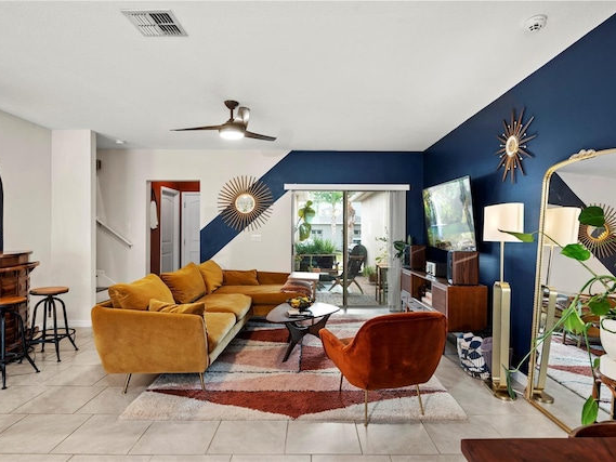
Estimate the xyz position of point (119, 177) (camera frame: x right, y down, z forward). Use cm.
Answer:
(-311, -88, 587)

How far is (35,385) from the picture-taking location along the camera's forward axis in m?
3.10

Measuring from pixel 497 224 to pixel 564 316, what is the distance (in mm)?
1531

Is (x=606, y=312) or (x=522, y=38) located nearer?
(x=606, y=312)

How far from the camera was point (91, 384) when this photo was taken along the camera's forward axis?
10.2 ft

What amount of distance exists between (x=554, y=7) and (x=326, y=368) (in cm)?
326

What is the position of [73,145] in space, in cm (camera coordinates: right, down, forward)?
(-318, -116, 482)

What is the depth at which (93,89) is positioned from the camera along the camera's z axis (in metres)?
3.34

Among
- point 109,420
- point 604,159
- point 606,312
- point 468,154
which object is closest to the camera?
point 606,312

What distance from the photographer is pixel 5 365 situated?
136 inches

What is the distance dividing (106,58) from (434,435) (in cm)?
363

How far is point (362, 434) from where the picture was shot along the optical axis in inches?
92.5

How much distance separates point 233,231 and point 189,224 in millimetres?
2379

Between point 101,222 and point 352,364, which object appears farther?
point 101,222

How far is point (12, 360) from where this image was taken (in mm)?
3561

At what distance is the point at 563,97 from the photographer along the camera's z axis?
8.28 ft

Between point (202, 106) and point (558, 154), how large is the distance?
3296mm

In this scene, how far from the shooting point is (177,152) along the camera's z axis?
585 cm

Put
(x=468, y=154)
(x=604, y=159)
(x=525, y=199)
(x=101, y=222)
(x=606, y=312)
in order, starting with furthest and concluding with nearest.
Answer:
(x=101, y=222) → (x=468, y=154) → (x=525, y=199) → (x=604, y=159) → (x=606, y=312)

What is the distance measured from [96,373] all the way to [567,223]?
13.5 feet

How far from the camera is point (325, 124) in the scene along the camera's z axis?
14.4 feet

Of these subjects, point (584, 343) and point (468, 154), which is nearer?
point (584, 343)

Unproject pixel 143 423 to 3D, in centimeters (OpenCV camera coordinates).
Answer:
(-116, 136, 249)
